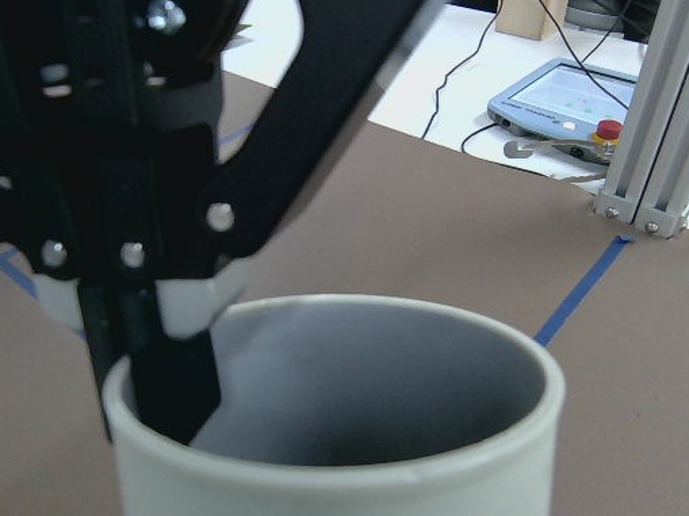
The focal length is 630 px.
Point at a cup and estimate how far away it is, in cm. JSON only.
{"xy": [375, 450], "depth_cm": 17.0}
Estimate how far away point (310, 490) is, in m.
0.095
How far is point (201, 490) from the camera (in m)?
0.101
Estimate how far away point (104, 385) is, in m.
0.125
